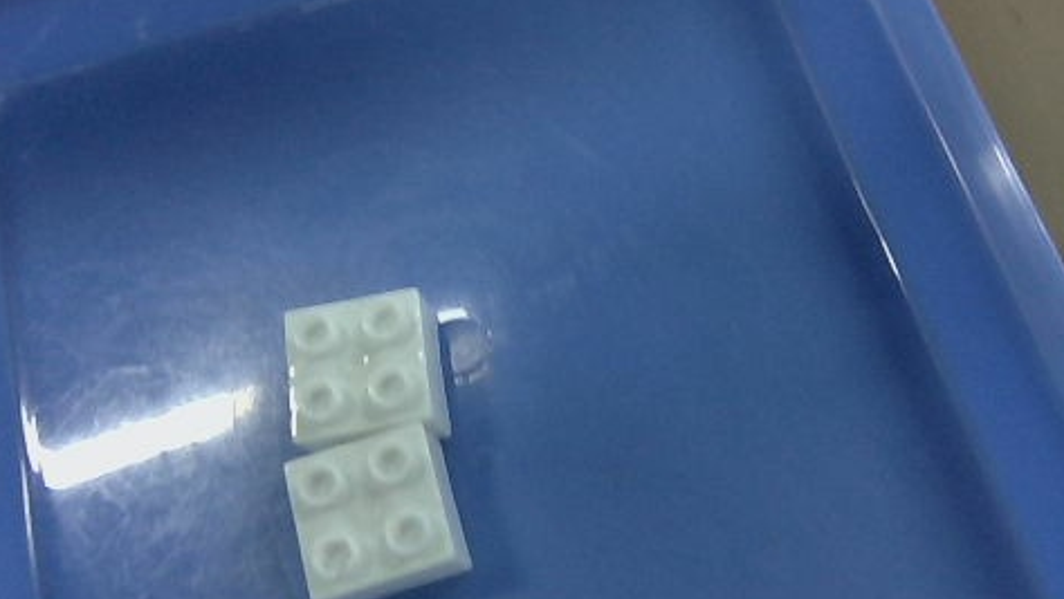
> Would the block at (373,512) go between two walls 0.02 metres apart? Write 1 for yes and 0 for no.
0
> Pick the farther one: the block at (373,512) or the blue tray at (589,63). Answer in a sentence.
Comparing the blue tray at (589,63) and the block at (373,512), the more distant object is the blue tray.
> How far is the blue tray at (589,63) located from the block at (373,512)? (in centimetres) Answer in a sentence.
Taking depth into account, the blue tray at (589,63) and the block at (373,512) are 13.4 centimetres apart.
